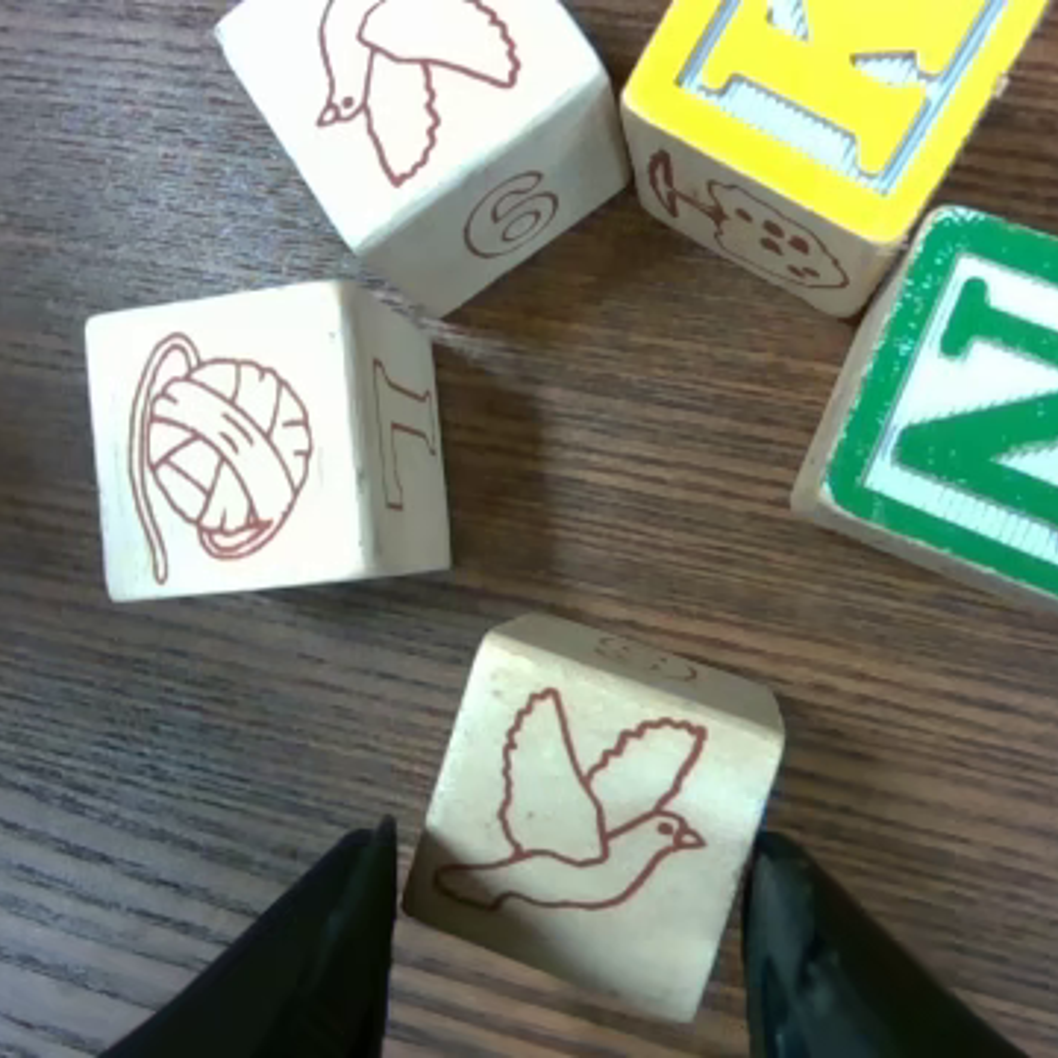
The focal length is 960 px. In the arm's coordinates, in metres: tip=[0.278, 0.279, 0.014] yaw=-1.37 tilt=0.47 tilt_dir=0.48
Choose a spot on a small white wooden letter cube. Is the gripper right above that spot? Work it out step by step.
Small white wooden letter cube: pixel (439, 107)
Spot straight below the gripper: (567, 877)
Error right in the image ≈ -0.011 m
Error up in the image ≈ 0.075 m
Image right, in the arm's axes = (cos(yaw), sin(yaw)) = (cos(-1.37), sin(-1.37)) = (0.199, -0.980)
Image up, in the arm's axes = (-sin(yaw), cos(yaw)) = (0.980, 0.199)
Move = error right * image right + error up * image up = -0.011 * (0.199, -0.980) + 0.075 * (0.980, 0.199) = (0.071, 0.026) m
Target = tip + move = (0.278, 0.279) + (0.071, 0.026) = (0.349, 0.305) m
Length of the move = sqrt(0.071^2 + 0.026^2) = 0.076 m
Lined up (within 0.02 m)? 0.076 >= 0.02, so no
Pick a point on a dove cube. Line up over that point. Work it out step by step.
Dove cube: pixel (615, 745)
Spot straight below the gripper: (567, 877)
Error right in the image ≈ 0.006 m
Error up in the image ≈ 0.014 m
Image right, in the arm's axes = (cos(yaw), sin(yaw)) = (cos(-1.37), sin(-1.37)) = (0.199, -0.980)
Image up, in the arm's axes = (-sin(yaw), cos(yaw)) = (0.980, 0.199)
Move = error right * image right + error up * image up = 0.006 * (0.199, -0.980) + 0.014 * (0.980, 0.199) = (0.015, -0.003) m
Target = tip + move = (0.278, 0.279) + (0.015, -0.003) = (0.293, 0.276) m
Length of the move = sqrt(0.015^2 + (-0.003)^2) = 0.015 m
Lined up to begin with (within 0.02 m)? 0.015 < 0.02, so yes
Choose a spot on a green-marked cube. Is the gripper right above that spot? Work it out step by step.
Green-marked cube: pixel (1044, 362)
Spot straight below the gripper: (567, 877)
Error right in the image ≈ 0.044 m
Error up in the image ≈ 0.049 m
Image right, in the arm's axes = (cos(yaw), sin(yaw)) = (cos(-1.37), sin(-1.37)) = (0.199, -0.980)
Image up, in the arm's axes = (-sin(yaw), cos(yaw)) = (0.980, 0.199)
Move = error right * image right + error up * image up = 0.044 * (0.199, -0.980) + 0.049 * (0.980, 0.199) = (0.057, -0.033) m
Target = tip + move = (0.278, 0.279) + (0.057, -0.033) = (0.335, 0.246) m
Length of the move = sqrt(0.057^2 + (-0.033)^2) = 0.066 m
Lined up (within 0.02 m)? 0.066 >= 0.02, so no
